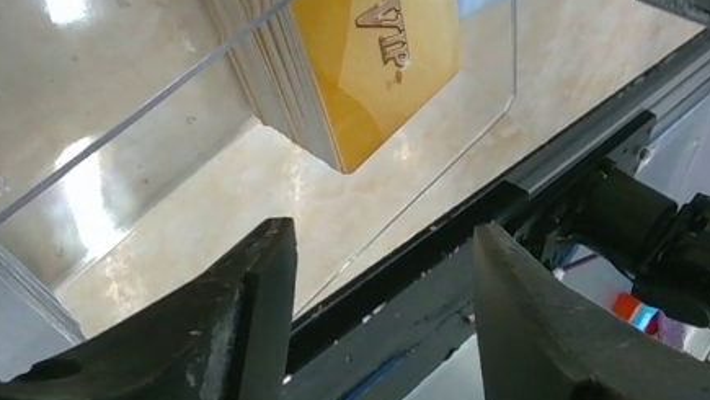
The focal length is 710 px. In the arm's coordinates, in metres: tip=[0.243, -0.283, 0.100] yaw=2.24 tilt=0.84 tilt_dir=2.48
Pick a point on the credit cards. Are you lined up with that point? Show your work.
Credit cards: pixel (359, 4)
Spot straight below the gripper: (148, 82)
Offset right in the picture ~ 0.037 m
Offset up in the picture ~ 0.026 m
Picture right, in the arm's axes = (cos(yaw), sin(yaw)) = (cos(2.24), sin(2.24)) = (-0.620, 0.784)
Picture up, in the arm's axes = (-sin(yaw), cos(yaw)) = (-0.784, -0.620)
Move = offset right * picture right + offset up * picture up = 0.037 * (-0.620, 0.784) + 0.026 * (-0.784, -0.620) = (-0.043, 0.013) m
Target = tip + move = (0.243, -0.283) + (-0.043, 0.013) = (0.200, -0.270) m
Length of the move = sqrt((-0.043)**2 + 0.013**2) = 0.045 m
Lined up (within 0.02 m)? 0.045 >= 0.02, so no
